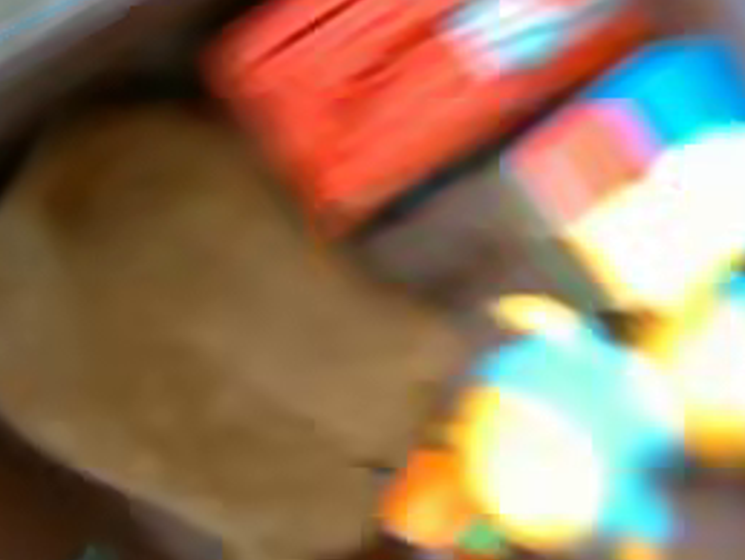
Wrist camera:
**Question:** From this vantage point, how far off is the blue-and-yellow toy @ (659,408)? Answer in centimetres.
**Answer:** 22.7 cm

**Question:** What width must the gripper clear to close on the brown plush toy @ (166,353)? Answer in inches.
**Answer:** 2.4 in

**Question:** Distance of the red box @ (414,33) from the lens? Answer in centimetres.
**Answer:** 19.0 cm

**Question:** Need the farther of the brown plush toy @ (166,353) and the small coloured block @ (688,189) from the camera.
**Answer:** the small coloured block

